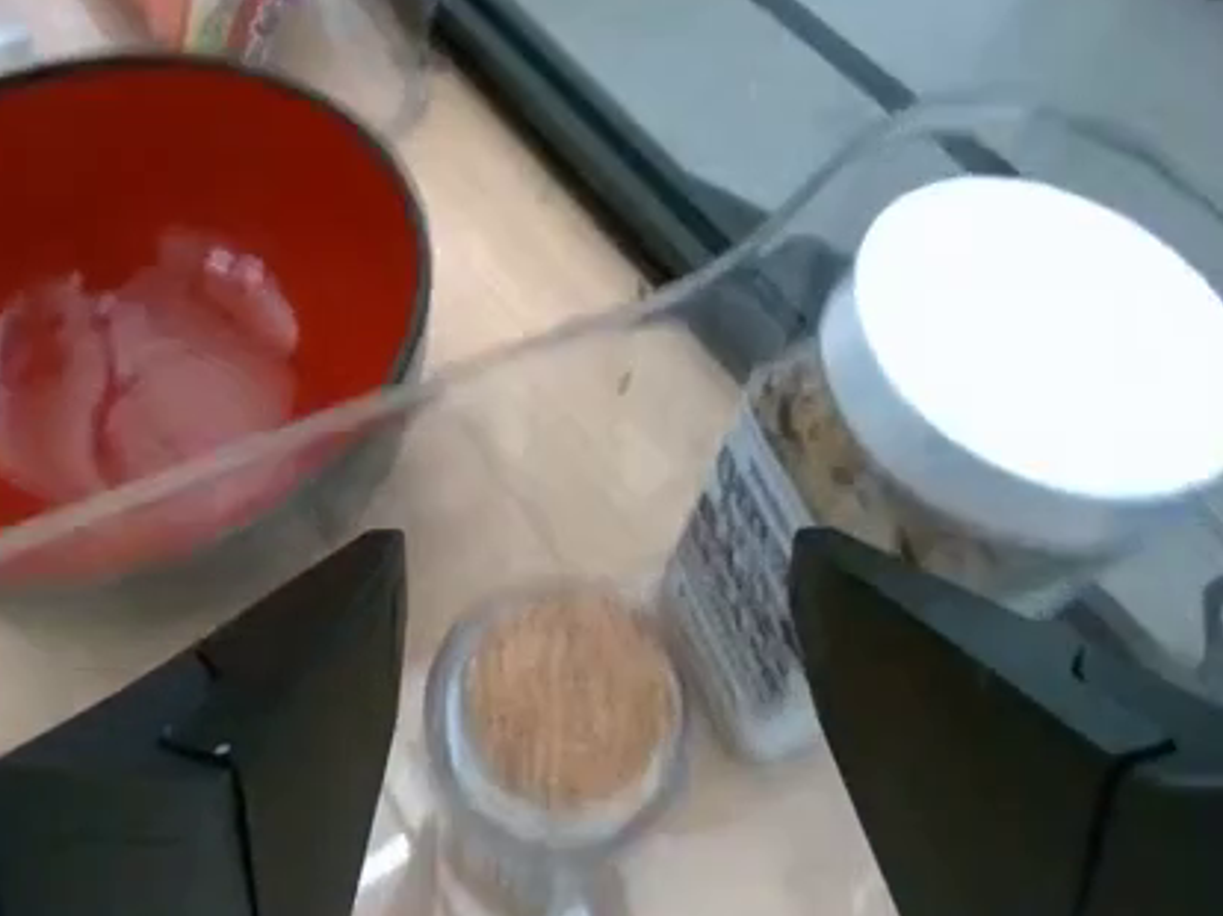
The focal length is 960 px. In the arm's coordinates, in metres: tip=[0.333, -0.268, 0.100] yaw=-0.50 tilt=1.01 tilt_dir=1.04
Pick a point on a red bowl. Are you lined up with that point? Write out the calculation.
Red bowl: at (87, 308)
Spot straight below the gripper: (539, 783)
Error right in the image: about -0.095 m
Error up in the image: about 0.082 m
Image right, in the arm's axes = (cos(yaw), sin(yaw)) = (cos(-0.50), sin(-0.50)) = (0.878, -0.479)
Image up, in the arm's axes = (-sin(yaw), cos(yaw)) = (0.479, 0.878)
Move = error right * image right + error up * image up = -0.095 * (0.878, -0.479) + 0.082 * (0.479, 0.878) = (-0.044, 0.118) m
Target = tip + move = (0.333, -0.268) + (-0.044, 0.118) = (0.289, -0.150) m
Length of the move = sqrt((-0.044)^2 + 0.118^2) = 0.126 m
Lined up (within 0.02 m)? 0.126 >= 0.02, so no
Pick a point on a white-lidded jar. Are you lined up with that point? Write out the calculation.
White-lidded jar: at (1047, 367)
Spot straight below the gripper: (539, 783)
Error right in the image: about 0.046 m
Error up in the image: about 0.012 m
Image right, in the arm's axes = (cos(yaw), sin(yaw)) = (cos(-0.50), sin(-0.50)) = (0.878, -0.479)
Image up, in the arm's axes = (-sin(yaw), cos(yaw)) = (0.479, 0.878)
Move = error right * image right + error up * image up = 0.046 * (0.878, -0.479) + 0.012 * (0.479, 0.878) = (0.046, -0.011) m
Target = tip + move = (0.333, -0.268) + (0.046, -0.011) = (0.379, -0.279) m
Length of the move = sqrt(0.046^2 + (-0.011)^2) = 0.047 m
Lined up (within 0.02 m)? 0.047 >= 0.02, so no
